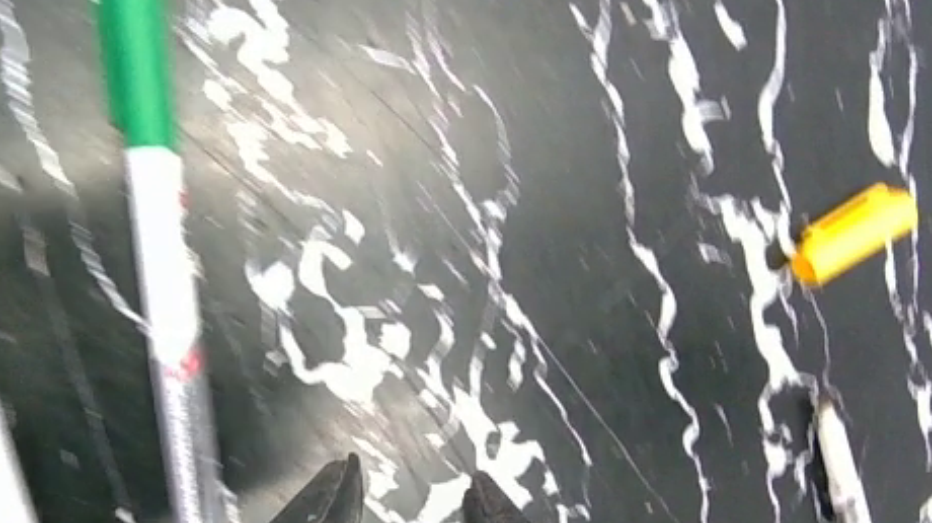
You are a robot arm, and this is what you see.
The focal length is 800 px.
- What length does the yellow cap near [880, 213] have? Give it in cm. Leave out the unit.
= 4.5
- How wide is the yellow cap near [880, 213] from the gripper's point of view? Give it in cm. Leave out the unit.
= 1.7
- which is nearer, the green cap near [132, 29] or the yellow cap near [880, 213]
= green cap
